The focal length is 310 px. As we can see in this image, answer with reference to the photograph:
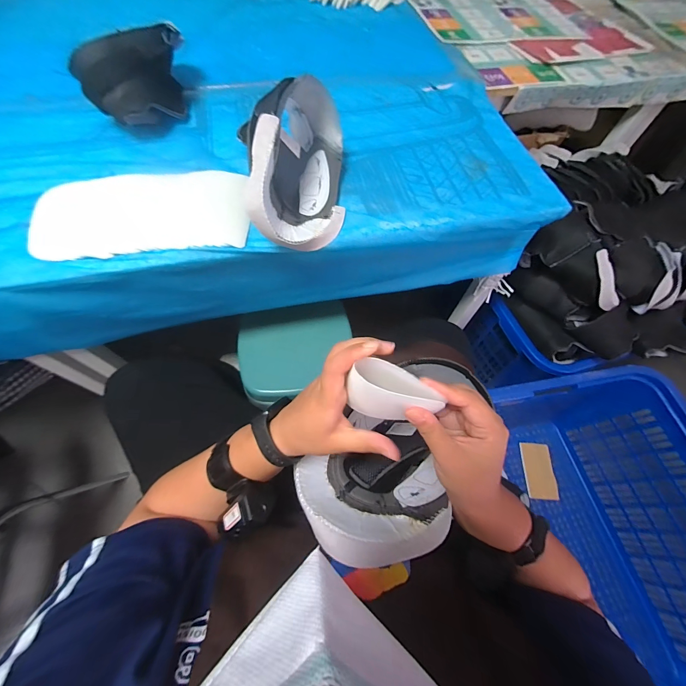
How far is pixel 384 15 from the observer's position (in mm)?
917

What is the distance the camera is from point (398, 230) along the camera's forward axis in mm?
520

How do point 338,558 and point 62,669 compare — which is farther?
point 338,558

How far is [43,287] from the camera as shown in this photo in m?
0.46

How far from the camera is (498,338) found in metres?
1.00

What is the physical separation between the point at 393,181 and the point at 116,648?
66.8 centimetres

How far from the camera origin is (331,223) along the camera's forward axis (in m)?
0.51

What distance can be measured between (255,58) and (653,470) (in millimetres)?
1514

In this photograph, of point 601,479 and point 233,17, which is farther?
point 601,479

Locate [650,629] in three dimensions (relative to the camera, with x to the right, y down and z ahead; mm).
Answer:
(883, 824, 902)

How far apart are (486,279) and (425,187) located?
0.995ft

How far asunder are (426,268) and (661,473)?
880mm

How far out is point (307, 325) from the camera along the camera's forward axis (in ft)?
2.64

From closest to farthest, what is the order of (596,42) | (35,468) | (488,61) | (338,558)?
(338,558) < (488,61) < (596,42) < (35,468)

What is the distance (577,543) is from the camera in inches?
39.62

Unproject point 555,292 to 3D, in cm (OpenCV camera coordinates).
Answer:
(52.1, -12.4, 77.0)

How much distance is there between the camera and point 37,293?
0.47 meters

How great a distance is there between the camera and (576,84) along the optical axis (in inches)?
31.66

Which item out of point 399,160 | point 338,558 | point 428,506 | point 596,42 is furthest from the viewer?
point 596,42

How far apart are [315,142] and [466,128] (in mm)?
342

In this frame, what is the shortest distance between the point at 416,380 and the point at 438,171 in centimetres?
51.6

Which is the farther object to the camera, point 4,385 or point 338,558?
point 4,385

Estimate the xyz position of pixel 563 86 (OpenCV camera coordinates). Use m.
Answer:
(0.563, -0.655, 0.801)
